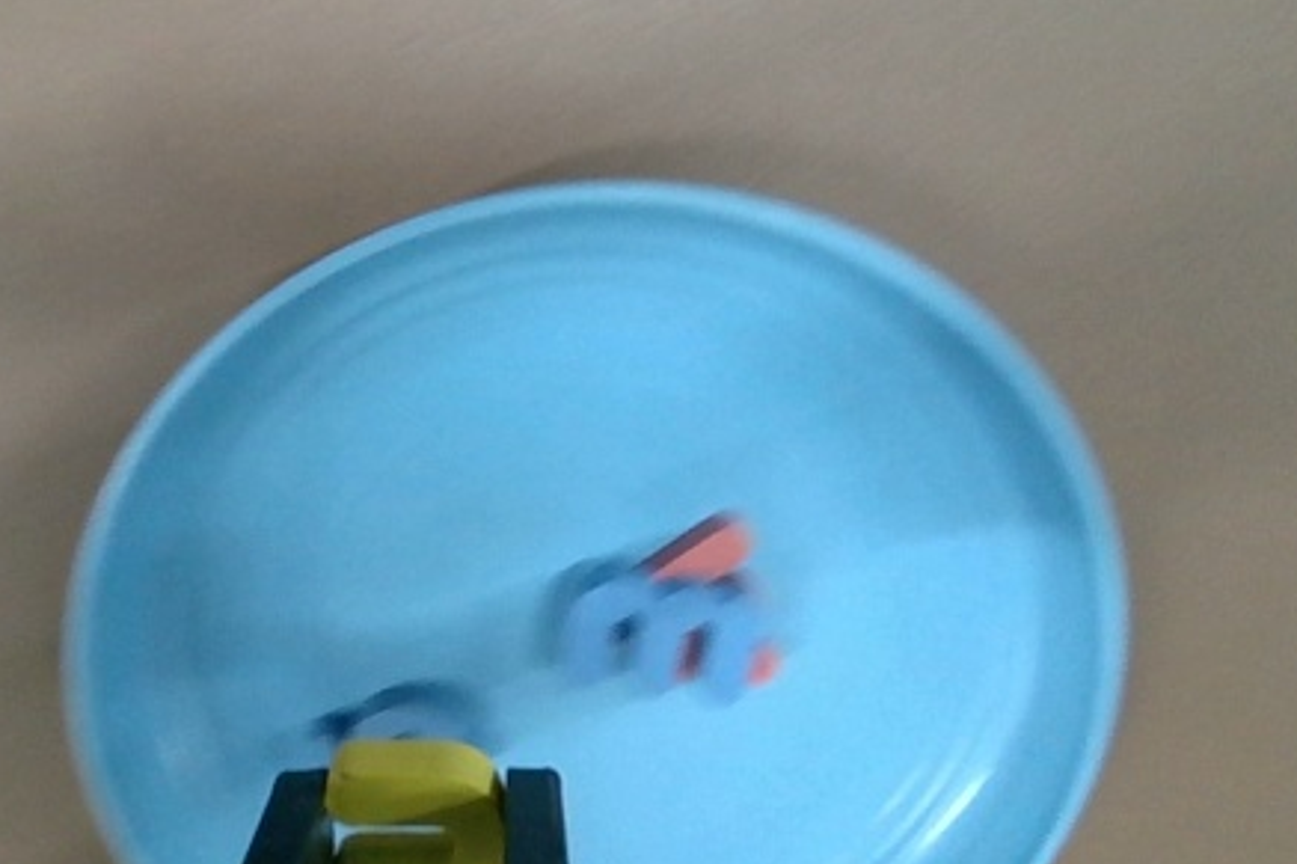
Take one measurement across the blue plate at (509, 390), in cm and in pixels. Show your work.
Actual span ≈ 18.8 cm
Opposite edges: (100, 502), (1123, 623)
Span in pixels = √((1123 − 100)² + (623 − 502)²) = 1030 px
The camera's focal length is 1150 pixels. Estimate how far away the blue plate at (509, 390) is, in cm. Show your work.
Depth = focal length × actual span ÷ span in pixels = 1150 × 18.8 ÷ 1030 = 21.0 cm
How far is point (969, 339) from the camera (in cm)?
19.9
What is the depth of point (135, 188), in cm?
21.1
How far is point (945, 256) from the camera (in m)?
0.215
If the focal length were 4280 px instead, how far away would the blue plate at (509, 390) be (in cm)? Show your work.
Depth = focal length × actual span ÷ span in pixels = 4280 × 18.8 ÷ 1030 = 78.1 cm
